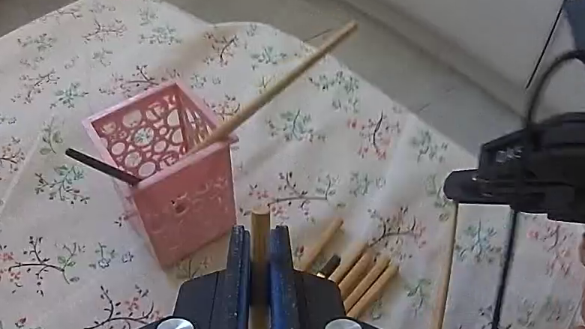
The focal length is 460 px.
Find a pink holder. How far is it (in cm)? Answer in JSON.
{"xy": [181, 204], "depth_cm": 29.0}
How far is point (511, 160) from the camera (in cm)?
19.1
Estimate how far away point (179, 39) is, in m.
0.51
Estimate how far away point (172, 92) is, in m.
0.32
